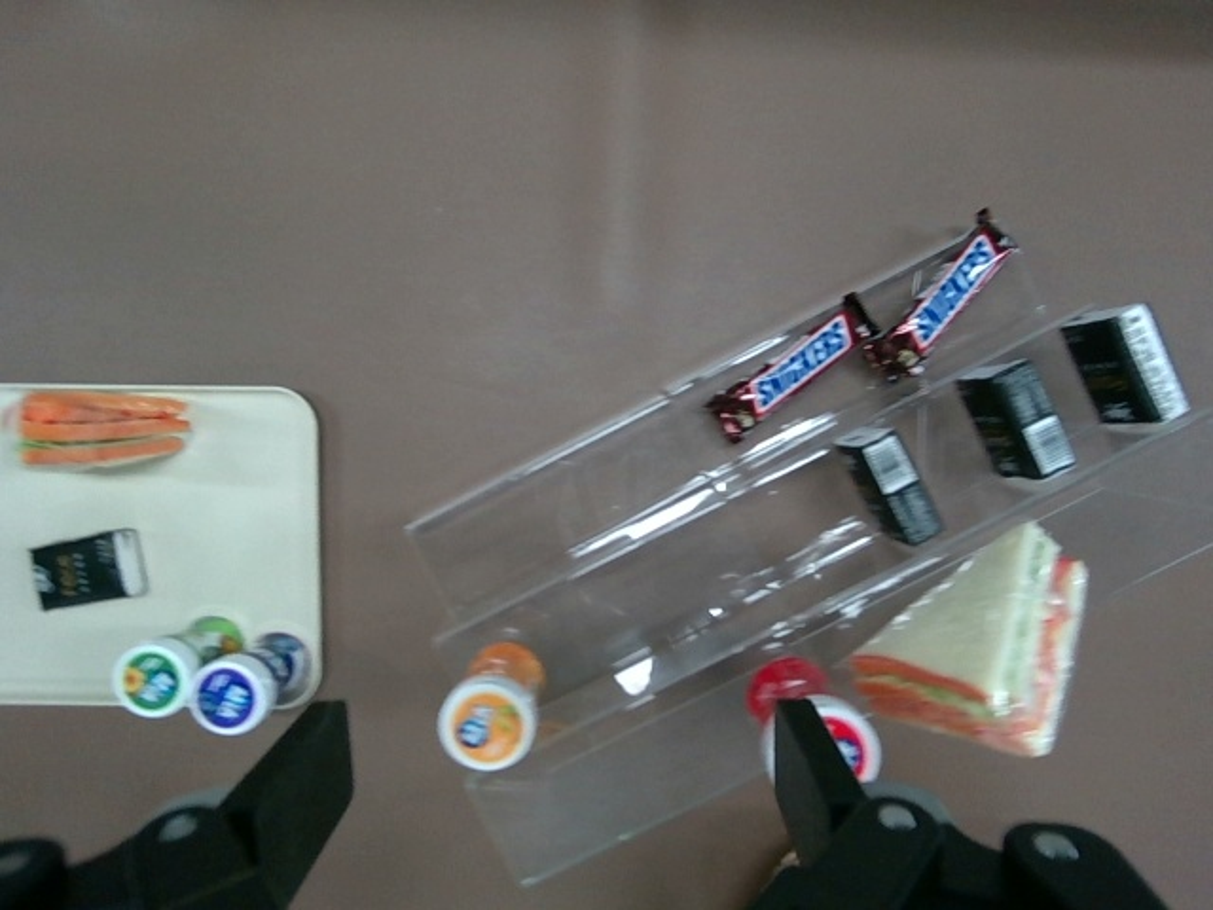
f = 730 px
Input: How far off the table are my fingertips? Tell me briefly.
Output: The drop is 44.4 cm.
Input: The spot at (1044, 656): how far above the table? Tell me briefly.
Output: It's 21.8 cm up.
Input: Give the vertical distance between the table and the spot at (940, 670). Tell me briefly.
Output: Its height is 21.8 cm.
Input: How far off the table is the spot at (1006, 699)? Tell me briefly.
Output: It's 24.7 cm up.
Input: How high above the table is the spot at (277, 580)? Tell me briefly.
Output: It's 0.0 cm up.
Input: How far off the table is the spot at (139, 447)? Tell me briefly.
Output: Its height is 4.1 cm.
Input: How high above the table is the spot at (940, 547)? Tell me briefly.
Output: It's 12.2 cm up.
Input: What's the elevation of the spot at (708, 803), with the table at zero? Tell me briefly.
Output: Its height is 0.0 cm.
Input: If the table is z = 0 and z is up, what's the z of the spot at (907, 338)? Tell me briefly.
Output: Its height is 4.2 cm.
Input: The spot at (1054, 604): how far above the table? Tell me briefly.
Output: Its height is 18.7 cm.
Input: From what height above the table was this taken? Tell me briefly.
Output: The camera is at 59.5 cm.
